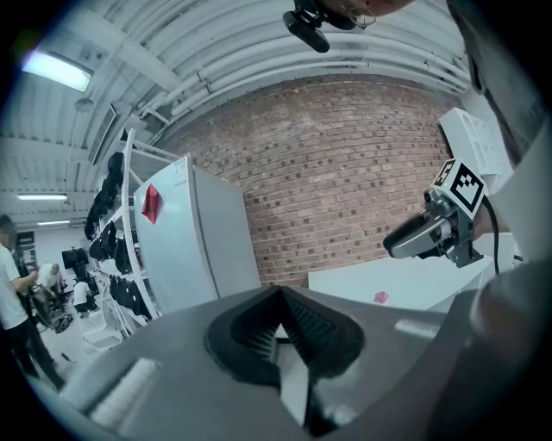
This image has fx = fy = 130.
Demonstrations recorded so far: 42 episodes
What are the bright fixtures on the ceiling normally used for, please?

They are normally used to light up the room.

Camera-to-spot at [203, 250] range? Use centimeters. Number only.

46.7

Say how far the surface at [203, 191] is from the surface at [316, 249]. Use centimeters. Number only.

82.7

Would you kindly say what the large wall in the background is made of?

Brick

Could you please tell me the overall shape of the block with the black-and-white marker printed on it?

Cube-shaped

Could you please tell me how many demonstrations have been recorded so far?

So far, 42 episodes have been recorded.

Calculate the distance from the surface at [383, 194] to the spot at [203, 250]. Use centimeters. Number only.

119.5

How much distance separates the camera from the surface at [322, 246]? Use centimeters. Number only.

93.1

